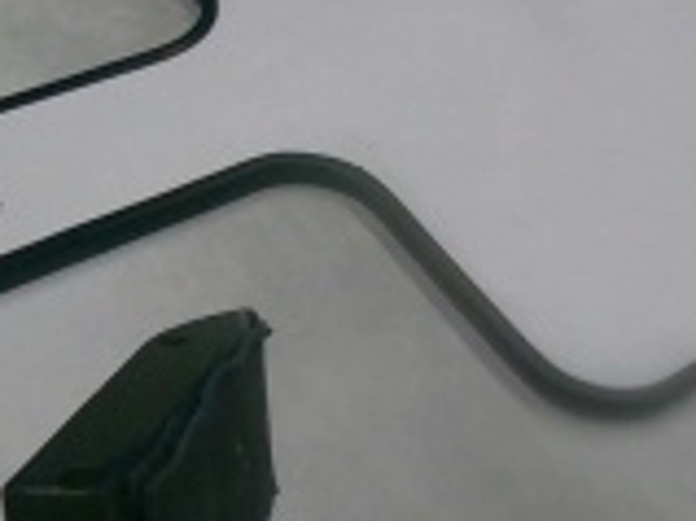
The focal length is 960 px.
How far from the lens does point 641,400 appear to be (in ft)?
0.517

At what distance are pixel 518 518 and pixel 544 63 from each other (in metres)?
0.111

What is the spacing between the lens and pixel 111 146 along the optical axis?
19.2 centimetres

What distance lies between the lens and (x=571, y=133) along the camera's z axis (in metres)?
0.200

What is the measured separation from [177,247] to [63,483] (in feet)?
0.368

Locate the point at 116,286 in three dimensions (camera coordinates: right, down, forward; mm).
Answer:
(-39, 5, 175)

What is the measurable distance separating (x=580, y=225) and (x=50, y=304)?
0.097 meters

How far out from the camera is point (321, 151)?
0.194 metres

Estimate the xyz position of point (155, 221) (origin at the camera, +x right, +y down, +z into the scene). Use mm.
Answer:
(-34, -7, 183)

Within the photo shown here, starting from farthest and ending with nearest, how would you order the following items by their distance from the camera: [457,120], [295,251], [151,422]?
[457,120], [295,251], [151,422]

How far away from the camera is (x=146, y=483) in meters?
0.072

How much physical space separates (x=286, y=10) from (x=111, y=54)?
0.039m

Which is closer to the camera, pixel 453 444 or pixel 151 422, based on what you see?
pixel 151 422

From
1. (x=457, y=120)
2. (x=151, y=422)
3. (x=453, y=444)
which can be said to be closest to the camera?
(x=151, y=422)

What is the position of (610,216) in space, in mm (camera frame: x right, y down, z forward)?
(52, -9, 184)

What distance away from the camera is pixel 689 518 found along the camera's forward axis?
0.145 m

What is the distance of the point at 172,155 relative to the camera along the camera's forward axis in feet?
0.629

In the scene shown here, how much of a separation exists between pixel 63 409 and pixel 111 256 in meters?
0.032

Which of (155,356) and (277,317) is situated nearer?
(155,356)

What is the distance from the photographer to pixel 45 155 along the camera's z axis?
191mm

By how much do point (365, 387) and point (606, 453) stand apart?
0.138 ft

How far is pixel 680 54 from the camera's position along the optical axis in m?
0.219

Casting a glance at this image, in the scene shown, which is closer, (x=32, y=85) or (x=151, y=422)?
(x=151, y=422)
